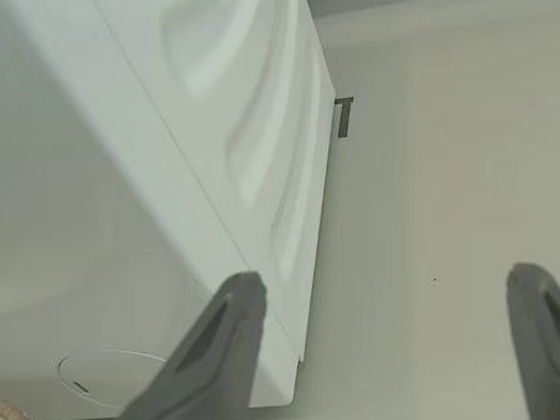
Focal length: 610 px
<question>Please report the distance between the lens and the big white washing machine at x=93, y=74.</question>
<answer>0.296 metres</answer>
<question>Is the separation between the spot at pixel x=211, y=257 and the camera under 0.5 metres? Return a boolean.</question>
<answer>true</answer>
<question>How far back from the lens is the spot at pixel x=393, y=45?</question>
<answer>0.865 metres</answer>
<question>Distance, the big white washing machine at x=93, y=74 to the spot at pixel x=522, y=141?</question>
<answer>0.501 metres</answer>
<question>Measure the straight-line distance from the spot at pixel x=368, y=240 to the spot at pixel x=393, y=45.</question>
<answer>0.361 metres</answer>
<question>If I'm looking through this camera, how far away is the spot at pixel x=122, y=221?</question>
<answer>0.349 metres</answer>
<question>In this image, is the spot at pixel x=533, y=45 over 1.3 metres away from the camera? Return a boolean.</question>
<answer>false</answer>
